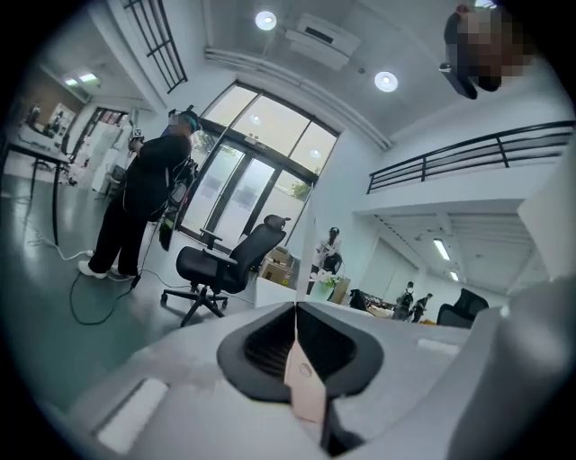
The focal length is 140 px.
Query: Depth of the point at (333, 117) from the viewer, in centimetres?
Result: around 286.2 centimetres
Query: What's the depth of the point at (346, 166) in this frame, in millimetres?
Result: around 3130 millimetres
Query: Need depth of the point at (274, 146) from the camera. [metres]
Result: around 2.916 metres
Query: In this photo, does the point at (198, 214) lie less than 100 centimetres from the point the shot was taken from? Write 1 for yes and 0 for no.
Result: 0
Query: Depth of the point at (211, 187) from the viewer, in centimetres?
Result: around 266.4 centimetres
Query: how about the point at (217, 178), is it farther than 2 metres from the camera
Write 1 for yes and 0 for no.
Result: 1
